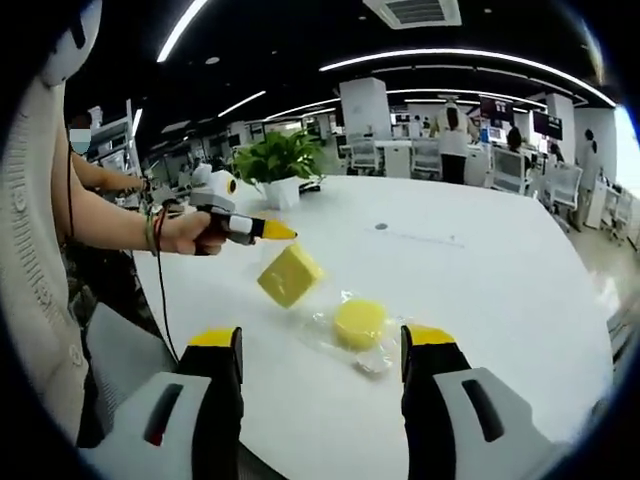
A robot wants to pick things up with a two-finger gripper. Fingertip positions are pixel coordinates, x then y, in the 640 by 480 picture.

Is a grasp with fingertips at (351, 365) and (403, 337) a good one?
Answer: No

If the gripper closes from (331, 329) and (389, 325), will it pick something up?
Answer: Yes

